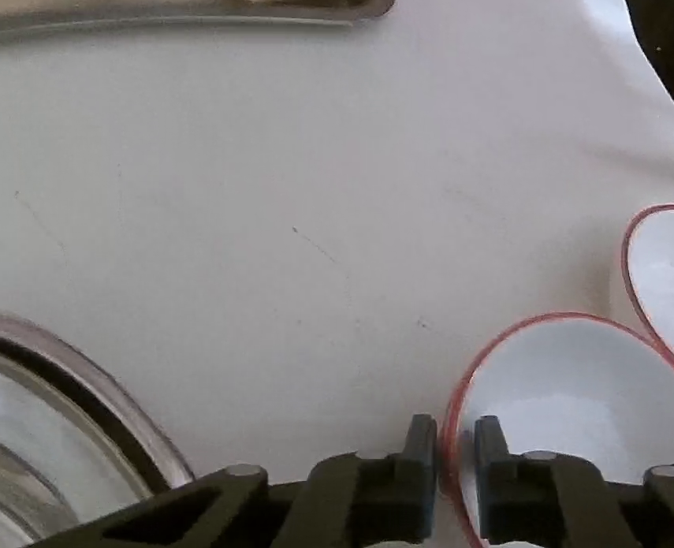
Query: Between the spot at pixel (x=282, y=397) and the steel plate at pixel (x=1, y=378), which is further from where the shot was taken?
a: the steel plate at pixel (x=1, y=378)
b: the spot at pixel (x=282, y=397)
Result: b
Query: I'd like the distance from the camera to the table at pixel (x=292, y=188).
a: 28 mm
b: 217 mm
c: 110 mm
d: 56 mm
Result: b
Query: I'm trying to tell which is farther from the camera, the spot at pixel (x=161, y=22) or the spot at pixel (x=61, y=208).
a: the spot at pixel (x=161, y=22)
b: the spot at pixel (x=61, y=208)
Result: a
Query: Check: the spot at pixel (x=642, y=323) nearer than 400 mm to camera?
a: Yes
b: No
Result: a
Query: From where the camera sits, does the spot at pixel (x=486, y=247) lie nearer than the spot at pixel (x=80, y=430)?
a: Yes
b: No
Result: b
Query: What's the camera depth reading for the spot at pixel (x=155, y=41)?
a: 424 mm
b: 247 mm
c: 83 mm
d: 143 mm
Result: b
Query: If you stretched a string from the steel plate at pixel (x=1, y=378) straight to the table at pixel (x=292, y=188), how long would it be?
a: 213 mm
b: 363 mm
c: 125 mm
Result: c
